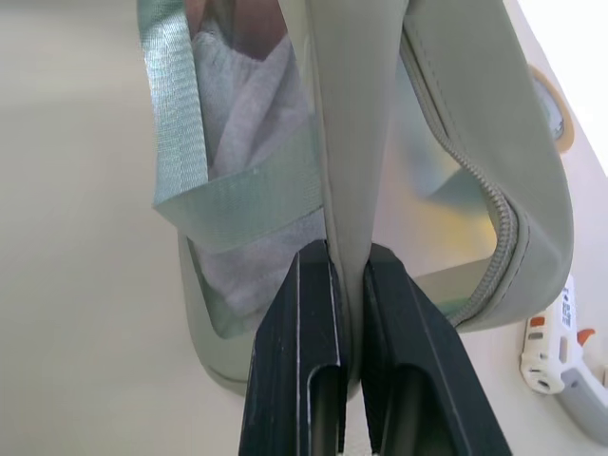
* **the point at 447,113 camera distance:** 10.7 cm.
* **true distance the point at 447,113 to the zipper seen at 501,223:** 3.6 cm.
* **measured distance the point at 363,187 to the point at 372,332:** 2.9 cm.
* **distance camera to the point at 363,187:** 7.6 cm.
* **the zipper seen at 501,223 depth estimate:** 9.3 cm.
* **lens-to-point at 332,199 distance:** 7.6 cm.
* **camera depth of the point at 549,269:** 9.6 cm.
